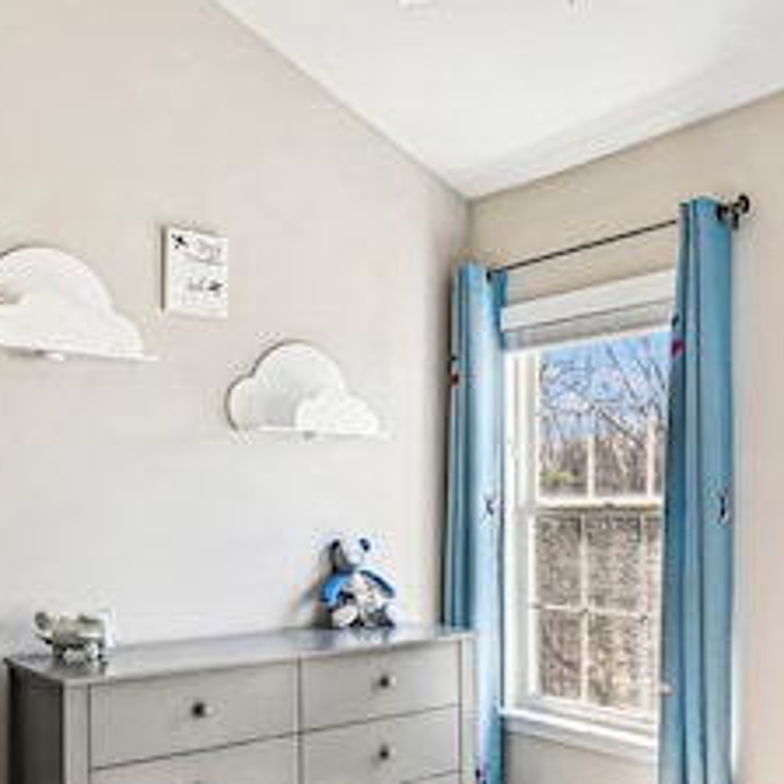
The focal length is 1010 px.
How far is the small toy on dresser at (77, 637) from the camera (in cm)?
268.9
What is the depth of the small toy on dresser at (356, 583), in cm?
347.1
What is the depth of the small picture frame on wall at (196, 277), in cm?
313.9
